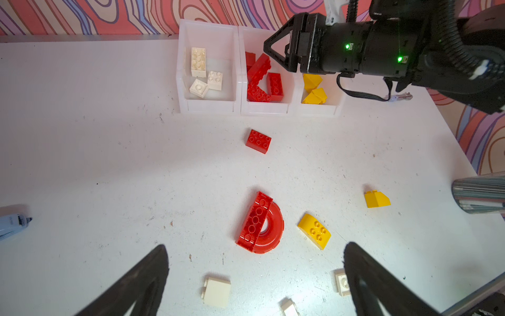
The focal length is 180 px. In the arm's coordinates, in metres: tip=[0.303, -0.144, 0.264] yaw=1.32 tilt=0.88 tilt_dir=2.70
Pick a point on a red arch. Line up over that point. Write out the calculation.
Red arch: pixel (259, 222)
Spot straight below the gripper: (224, 239)
Error right in the image ≈ 0.063 m
Error up in the image ≈ 0.027 m
Image right, in the arm's axes = (cos(yaw), sin(yaw)) = (cos(1.32), sin(1.32)) = (0.248, 0.969)
Image up, in the arm's axes = (-sin(yaw), cos(yaw)) = (-0.969, 0.248)
Move = error right * image right + error up * image up = 0.063 * (0.248, 0.969) + 0.027 * (-0.969, 0.248) = (-0.011, 0.068) m
New position = tip + move = (0.303, -0.144) + (-0.011, 0.068) = (0.292, -0.076) m
Distance to move = sqrt((-0.011)^2 + 0.068^2) = 0.069 m
Lined up before the move (within 0.02 m)? 0.069 >= 0.02, so no
